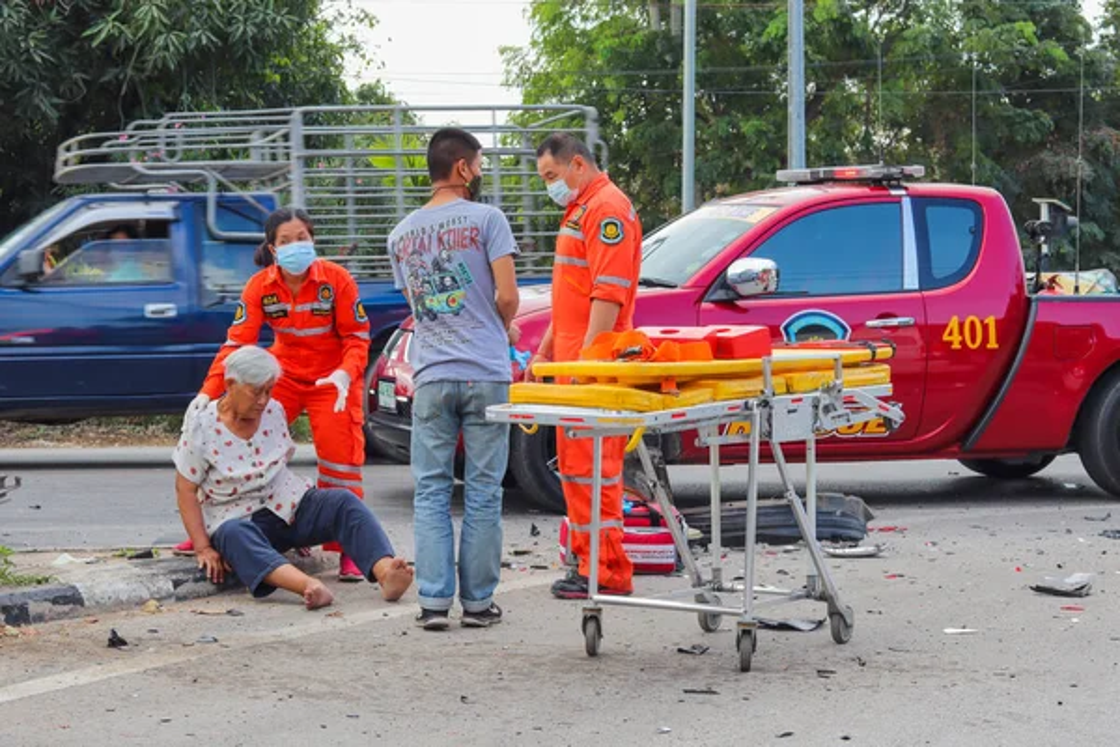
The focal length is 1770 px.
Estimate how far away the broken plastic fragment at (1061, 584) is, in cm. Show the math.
Opposite edges: (1031, 585), (1092, 584)
Actual span ≈ 25.9 cm
Apparent span = √((1092 − 1031)² + (585 − 584)²) = 61 px
Depth = focal length × actual span ÷ apparent span = 1770 × 25.9 ÷ 61 = 751.5 cm
